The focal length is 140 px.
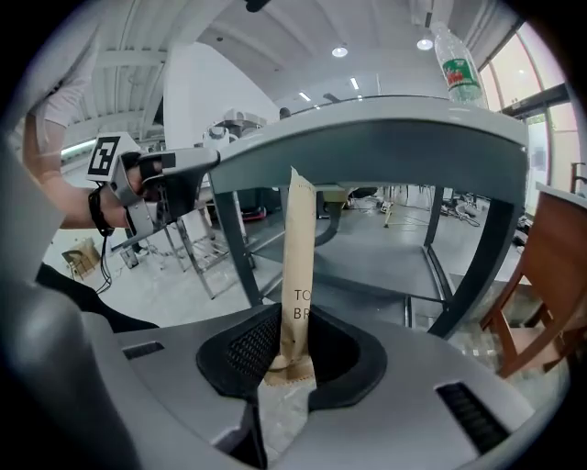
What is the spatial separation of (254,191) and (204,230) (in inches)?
27.58

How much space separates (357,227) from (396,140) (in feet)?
3.13

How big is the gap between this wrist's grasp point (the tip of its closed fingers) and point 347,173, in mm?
175

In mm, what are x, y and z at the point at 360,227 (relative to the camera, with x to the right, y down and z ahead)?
(511, -67, 995)

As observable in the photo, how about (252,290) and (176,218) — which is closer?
(176,218)

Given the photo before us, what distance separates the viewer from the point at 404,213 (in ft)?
3.92

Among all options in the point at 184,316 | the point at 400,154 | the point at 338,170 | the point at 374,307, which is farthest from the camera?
the point at 184,316

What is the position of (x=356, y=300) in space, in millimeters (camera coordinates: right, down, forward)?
(275, 286, 548)

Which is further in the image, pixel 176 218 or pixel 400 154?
pixel 176 218

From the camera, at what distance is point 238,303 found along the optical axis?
32.28 inches

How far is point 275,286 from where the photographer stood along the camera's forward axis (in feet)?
2.23

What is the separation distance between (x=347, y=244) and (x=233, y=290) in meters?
0.86

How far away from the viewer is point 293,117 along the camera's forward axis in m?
0.17

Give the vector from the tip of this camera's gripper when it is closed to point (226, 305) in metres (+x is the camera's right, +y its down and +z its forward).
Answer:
(-0.445, 0.407, 0.700)

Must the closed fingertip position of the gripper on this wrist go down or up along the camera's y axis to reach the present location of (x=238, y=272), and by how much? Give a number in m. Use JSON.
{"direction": "down", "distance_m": 0.089}

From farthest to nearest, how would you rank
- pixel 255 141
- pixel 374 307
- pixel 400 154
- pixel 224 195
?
pixel 374 307 > pixel 224 195 > pixel 255 141 > pixel 400 154

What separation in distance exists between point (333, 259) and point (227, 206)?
15.51 inches

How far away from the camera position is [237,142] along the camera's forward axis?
9.56 inches

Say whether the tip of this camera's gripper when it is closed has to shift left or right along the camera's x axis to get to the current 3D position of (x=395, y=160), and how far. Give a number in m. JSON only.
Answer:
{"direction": "right", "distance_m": 0.131}

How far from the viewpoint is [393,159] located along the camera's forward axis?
134mm

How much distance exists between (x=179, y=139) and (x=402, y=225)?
7.317 ft

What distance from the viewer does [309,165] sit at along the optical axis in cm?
19.9

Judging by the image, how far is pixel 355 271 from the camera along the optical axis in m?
0.38

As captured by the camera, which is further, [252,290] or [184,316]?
[184,316]

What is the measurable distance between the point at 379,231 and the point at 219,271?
1360mm

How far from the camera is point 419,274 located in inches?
12.42

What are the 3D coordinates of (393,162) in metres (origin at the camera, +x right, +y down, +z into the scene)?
(0.121, -0.091, 0.136)
